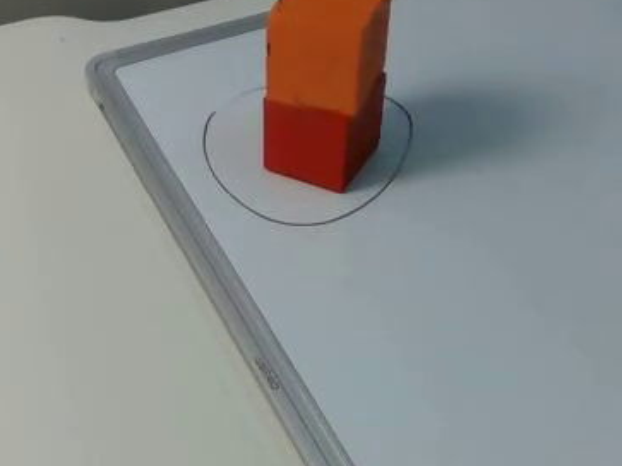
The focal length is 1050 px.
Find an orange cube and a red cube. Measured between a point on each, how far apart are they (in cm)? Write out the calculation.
Orange cube: at (329, 16), depth ~ 52.0 cm
Red cube: at (319, 148), depth ~ 56.8 cm
Difference in the image plane ~ 5.4 cm
Depth difference = 56.8 - 52.0 = 4.8 cm
Total distance = sqrt(difference in the image plane**2 + depth difference**2) = sqrt(5.4**2 + 4.8**2) = 7.2 cm
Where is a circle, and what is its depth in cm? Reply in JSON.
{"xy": [281, 199], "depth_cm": 58.3}
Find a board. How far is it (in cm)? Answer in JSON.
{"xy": [472, 331], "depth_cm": 51.1}
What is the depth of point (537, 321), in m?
0.513
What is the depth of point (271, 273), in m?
0.547
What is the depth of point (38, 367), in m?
0.516
